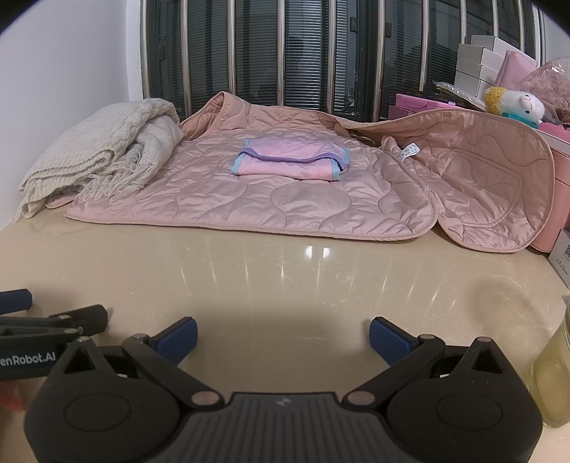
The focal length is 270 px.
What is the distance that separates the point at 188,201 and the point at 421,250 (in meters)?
0.25

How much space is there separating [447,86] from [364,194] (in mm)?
516

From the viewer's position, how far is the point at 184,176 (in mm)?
348

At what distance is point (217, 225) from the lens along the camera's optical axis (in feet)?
0.80

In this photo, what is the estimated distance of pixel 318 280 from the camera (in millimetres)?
192

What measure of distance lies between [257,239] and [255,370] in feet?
0.42

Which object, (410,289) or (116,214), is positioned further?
(116,214)

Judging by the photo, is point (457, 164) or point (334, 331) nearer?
point (334, 331)

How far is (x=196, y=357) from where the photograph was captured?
0.454 ft

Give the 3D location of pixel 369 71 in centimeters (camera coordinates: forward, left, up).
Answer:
(58.8, -24.4, 53.2)

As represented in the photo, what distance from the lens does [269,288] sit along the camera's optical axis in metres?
0.18

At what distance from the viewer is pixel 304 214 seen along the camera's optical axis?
0.25 meters

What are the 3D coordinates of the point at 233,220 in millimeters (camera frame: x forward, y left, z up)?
(247, 49, 34)

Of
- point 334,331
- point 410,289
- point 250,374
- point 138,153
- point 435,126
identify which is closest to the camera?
point 250,374

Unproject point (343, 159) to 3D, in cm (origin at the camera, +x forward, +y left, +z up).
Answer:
(34.7, -8.2, 13.7)

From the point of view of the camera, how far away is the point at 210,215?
255mm

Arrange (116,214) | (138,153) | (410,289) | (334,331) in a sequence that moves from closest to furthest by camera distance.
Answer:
1. (334,331)
2. (410,289)
3. (116,214)
4. (138,153)

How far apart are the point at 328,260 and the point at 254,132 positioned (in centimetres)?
47.9

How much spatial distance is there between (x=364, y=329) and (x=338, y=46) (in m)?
0.80

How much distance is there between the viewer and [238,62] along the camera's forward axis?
570mm

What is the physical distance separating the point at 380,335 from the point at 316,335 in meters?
0.04

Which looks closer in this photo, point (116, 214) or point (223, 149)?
point (116, 214)

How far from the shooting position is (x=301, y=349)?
14.5 cm
